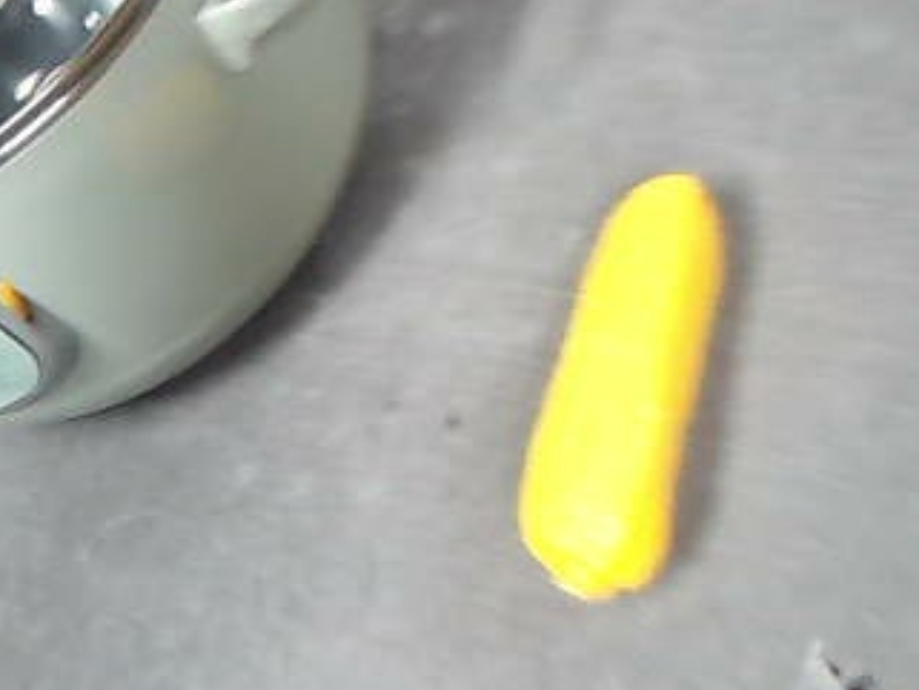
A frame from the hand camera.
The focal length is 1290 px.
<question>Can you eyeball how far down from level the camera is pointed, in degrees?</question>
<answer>Around 58 deg</answer>
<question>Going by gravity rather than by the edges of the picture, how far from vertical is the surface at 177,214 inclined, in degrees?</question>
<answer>Around 2 deg</answer>
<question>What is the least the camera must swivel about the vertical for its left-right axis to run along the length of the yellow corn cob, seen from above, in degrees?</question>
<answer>Around 76 deg</answer>
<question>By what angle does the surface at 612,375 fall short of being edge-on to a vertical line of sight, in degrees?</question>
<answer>Around 86 deg</answer>
